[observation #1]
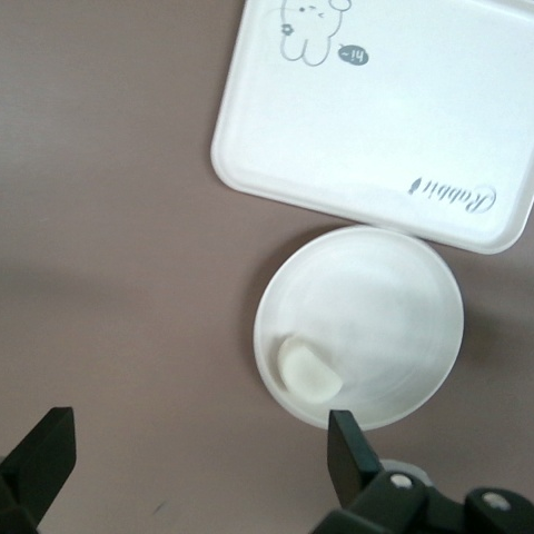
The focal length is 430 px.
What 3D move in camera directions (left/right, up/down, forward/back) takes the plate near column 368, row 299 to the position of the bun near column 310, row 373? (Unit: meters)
Left by 0.056 m; down by 0.072 m; forward by 0.002 m
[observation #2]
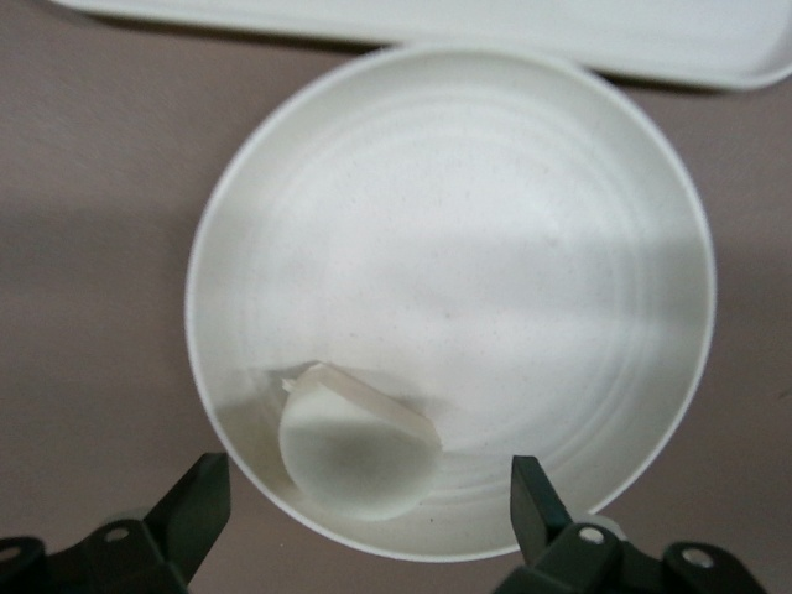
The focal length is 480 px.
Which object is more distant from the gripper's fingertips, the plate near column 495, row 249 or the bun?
The plate
